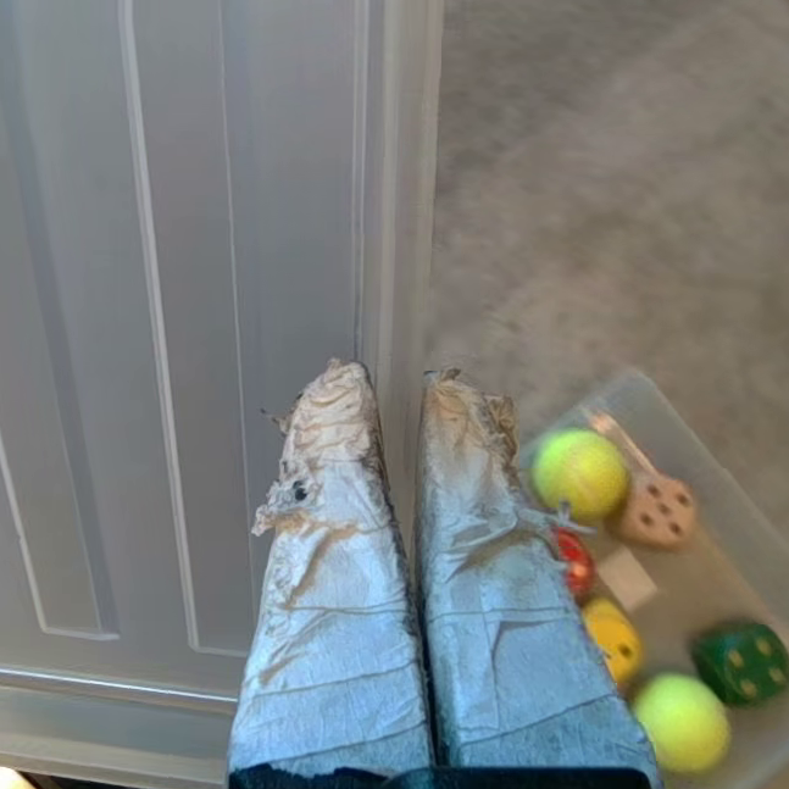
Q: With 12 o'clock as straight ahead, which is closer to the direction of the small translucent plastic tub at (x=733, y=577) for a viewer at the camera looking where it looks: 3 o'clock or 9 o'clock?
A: 3 o'clock
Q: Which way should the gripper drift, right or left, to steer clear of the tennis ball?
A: left
